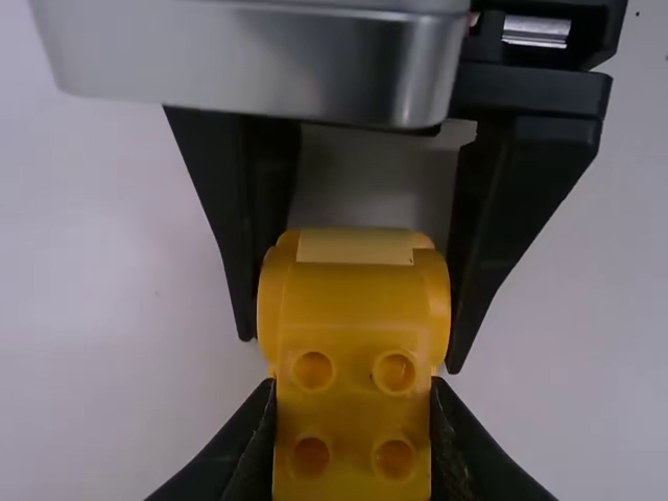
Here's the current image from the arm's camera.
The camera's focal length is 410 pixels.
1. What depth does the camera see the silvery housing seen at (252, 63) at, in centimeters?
5.0 centimeters
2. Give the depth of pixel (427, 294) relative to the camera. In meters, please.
0.092 meters
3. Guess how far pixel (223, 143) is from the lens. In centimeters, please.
9.9 centimeters
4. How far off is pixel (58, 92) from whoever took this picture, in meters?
0.167 meters
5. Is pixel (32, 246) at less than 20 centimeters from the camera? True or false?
true
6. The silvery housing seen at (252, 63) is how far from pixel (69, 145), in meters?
0.150 meters
